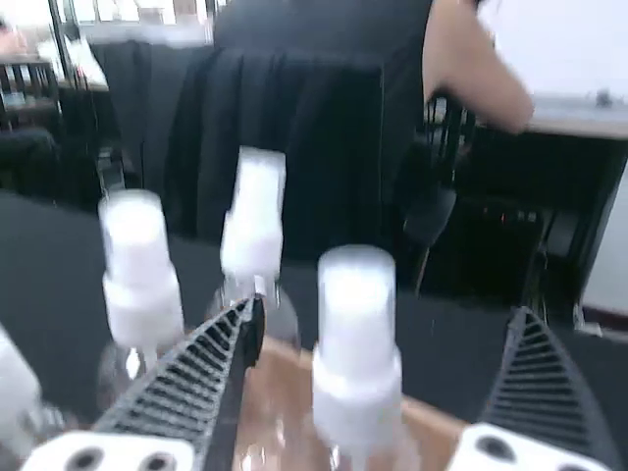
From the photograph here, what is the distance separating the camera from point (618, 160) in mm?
1466

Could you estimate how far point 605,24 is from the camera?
143.6cm

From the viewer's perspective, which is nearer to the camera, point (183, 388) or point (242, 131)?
point (183, 388)

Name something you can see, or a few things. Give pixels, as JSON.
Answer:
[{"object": "capped bottle", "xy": [358, 335]}]

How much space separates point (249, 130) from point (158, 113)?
0.119m

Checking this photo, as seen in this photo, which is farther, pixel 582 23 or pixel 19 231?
pixel 582 23

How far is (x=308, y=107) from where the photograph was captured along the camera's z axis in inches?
22.40

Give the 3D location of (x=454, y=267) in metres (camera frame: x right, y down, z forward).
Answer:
(0.561, 0.137, 1.706)

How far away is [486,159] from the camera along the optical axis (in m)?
1.615

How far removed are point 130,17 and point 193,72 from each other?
1859 millimetres

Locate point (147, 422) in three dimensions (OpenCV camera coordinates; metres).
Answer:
(-0.030, 0.035, 0.083)

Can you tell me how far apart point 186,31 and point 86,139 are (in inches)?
26.06

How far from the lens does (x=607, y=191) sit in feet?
4.981

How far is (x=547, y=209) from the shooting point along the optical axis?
64.51 inches

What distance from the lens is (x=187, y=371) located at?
96mm

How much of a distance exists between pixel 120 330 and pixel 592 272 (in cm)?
187.1

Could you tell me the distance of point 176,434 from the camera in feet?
0.268

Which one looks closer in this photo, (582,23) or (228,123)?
(228,123)
